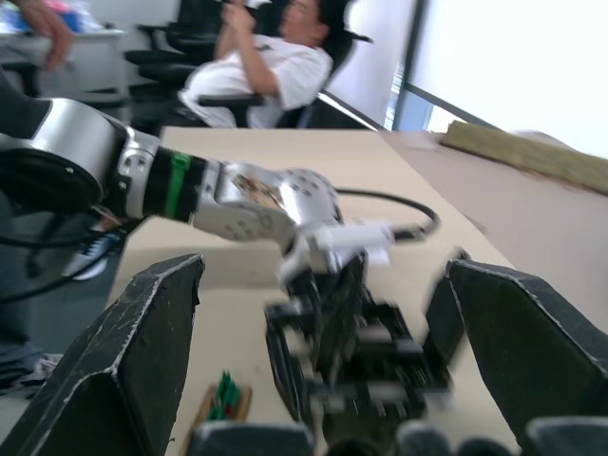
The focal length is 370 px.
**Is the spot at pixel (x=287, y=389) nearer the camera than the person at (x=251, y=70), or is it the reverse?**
the spot at pixel (x=287, y=389)

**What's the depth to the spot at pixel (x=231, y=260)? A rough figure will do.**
approx. 14 inches

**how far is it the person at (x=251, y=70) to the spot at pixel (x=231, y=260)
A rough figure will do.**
approx. 39 inches

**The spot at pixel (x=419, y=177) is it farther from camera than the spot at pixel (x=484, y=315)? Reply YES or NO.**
YES

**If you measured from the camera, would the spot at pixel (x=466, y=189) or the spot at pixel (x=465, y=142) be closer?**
the spot at pixel (x=466, y=189)

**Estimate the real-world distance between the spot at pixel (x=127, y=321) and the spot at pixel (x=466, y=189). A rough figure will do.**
approx. 22 inches

